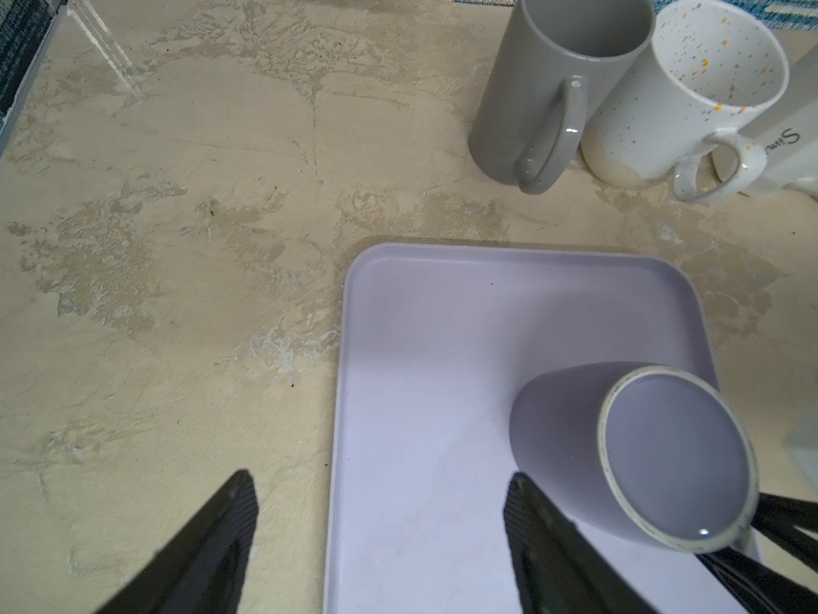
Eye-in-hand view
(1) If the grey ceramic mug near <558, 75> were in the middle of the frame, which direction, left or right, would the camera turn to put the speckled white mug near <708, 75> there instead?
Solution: Right.
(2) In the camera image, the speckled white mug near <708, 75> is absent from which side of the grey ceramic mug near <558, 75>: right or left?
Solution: Left.
